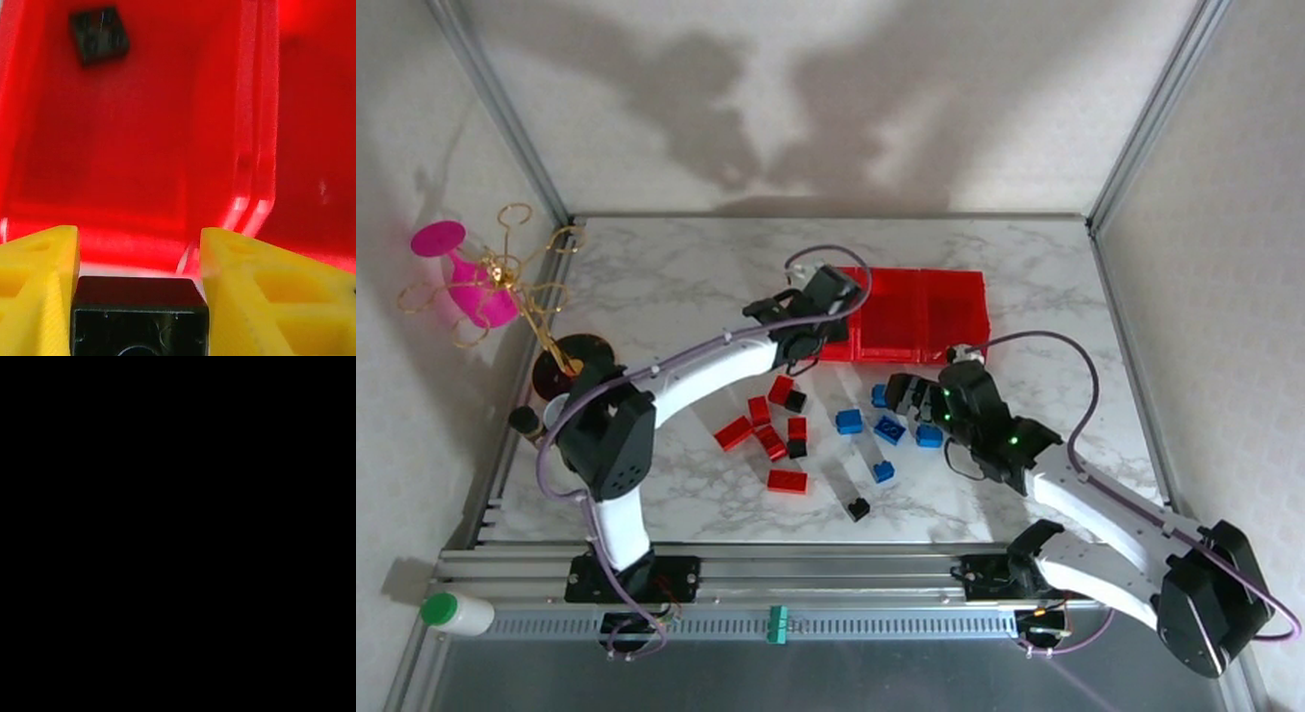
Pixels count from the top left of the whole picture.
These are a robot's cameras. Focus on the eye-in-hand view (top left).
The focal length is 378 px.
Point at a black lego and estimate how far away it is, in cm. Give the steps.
Location: (138, 321)
Edges: (71, 318), (208, 318)
Span in the image = 208 − 71 = 137 px
Actual span ≈ 2.9 cm
Depth = focal length × actual span ÷ span in the image = 378 × 2.9 ÷ 137 = 8.0 cm
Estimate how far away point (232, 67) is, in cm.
18.8
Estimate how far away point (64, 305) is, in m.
0.080
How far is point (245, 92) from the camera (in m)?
0.177
